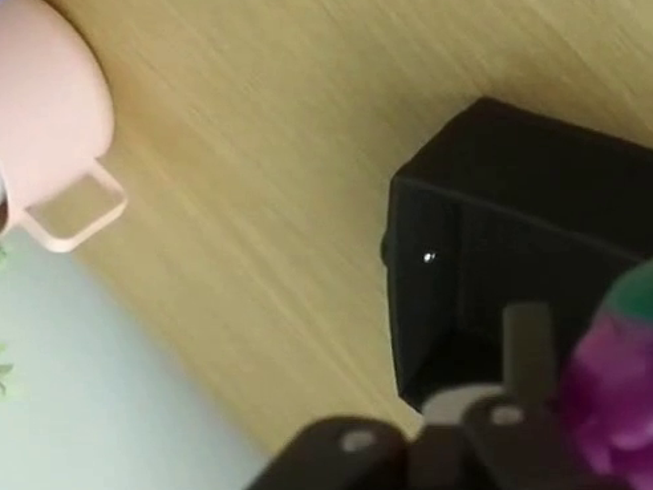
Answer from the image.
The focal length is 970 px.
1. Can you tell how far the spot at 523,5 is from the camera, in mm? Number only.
382
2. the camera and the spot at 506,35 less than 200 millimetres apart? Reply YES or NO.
NO.
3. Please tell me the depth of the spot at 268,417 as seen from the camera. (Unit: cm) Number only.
69.9
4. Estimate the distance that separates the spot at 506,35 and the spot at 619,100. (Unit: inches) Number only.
2.1
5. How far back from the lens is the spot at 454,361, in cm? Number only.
47.0
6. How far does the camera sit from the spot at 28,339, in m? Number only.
0.732
